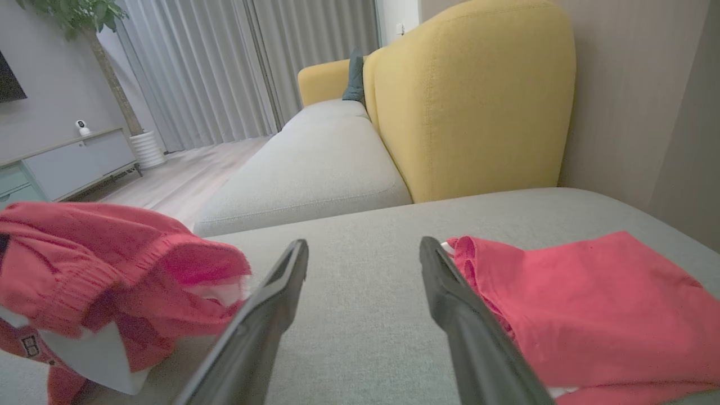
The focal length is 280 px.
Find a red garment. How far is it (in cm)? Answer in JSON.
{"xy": [111, 274], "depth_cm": 14.8}
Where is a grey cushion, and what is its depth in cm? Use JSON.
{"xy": [363, 353], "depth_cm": 24.1}
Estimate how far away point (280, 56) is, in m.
3.326
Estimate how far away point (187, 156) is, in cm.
336.8
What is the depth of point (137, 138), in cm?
286.0
